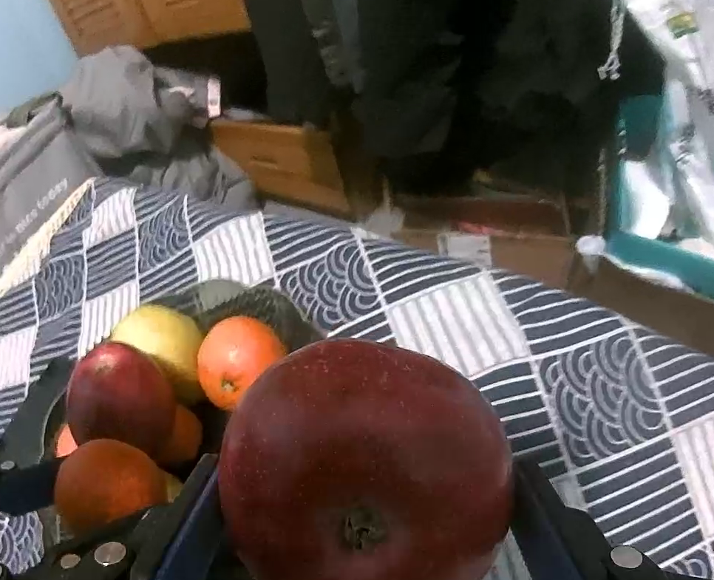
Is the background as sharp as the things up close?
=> No, the background looks softer and blurrier, and parts of it are very dark.
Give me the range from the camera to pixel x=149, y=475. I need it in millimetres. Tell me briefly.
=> Somewhere near 147 mm.
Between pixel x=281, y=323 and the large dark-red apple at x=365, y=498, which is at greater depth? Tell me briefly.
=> Looks like pixel x=281, y=323.
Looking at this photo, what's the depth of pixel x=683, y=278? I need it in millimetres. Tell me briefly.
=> 343 mm, roughly.
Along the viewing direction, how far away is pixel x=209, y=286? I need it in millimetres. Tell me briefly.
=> Approximately 340 mm.
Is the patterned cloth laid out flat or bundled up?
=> It is spread out mostly flat, with the fruit resting on top of it.
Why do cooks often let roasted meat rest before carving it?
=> Resting helps the meat hold on to its juices, so less runs out when it is cut.
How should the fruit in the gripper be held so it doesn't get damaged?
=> Grip it firmly but gently around its sides, because squeezing too hard could bruise it.
